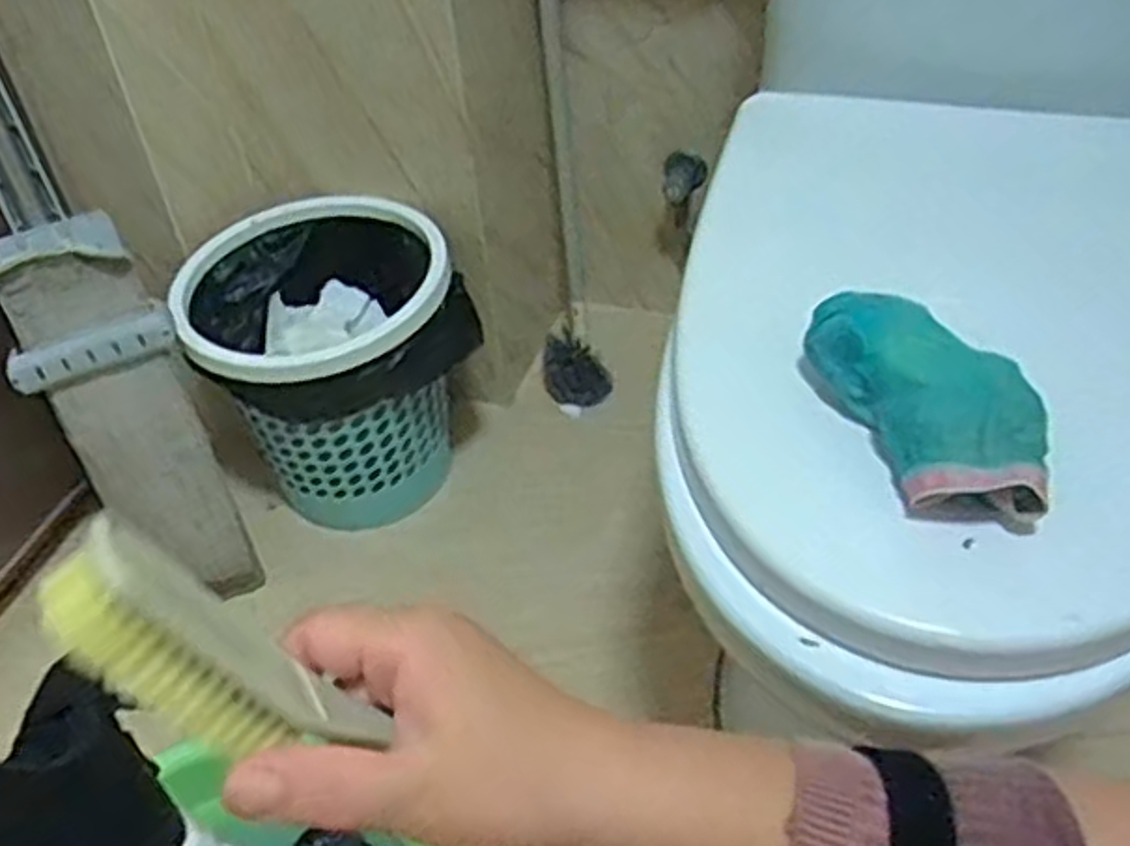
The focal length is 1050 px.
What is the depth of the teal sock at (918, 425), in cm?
56.8
